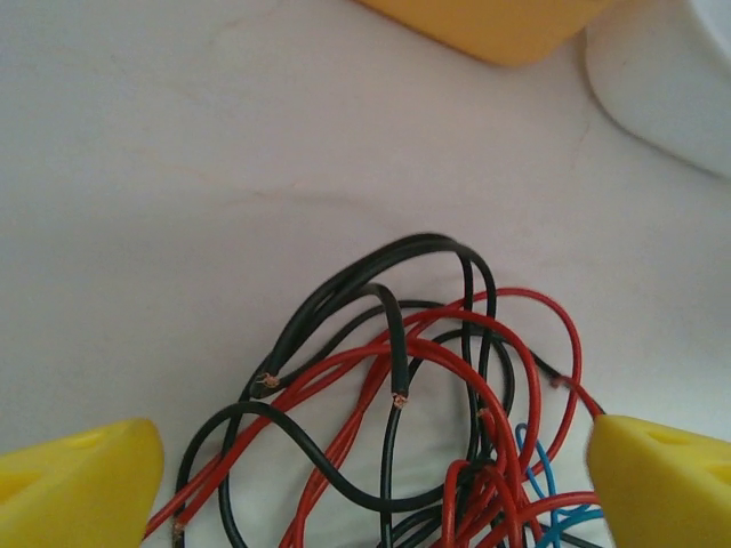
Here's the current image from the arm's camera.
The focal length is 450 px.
The side offset from the fingertips to the orange bin near (508,33) works out to 5.9 centimetres right.
From the hand camera's perspective, the orange bin near (508,33) is offset from the gripper centerline by 8.2 centimetres up.
In the gripper's forward direction, the gap from the tips to the orange bin near (508,33) measures 15.1 centimetres.
